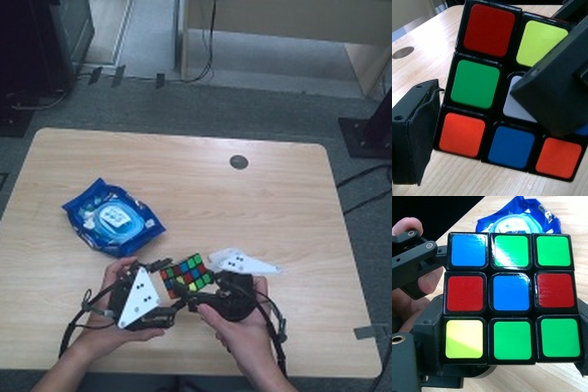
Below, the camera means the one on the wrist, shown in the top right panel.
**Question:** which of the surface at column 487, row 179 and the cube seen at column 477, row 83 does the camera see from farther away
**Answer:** The surface at column 487, row 179.

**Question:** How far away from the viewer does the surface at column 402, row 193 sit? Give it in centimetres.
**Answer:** 20.5 cm.

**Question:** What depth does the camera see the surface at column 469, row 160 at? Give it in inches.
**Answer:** 8.5 in.

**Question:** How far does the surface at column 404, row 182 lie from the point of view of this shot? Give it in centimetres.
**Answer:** 7.5 cm.

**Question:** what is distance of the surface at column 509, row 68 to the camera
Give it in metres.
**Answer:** 0.078 m.

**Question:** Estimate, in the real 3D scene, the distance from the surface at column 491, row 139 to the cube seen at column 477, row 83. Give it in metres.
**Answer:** 0.022 m.

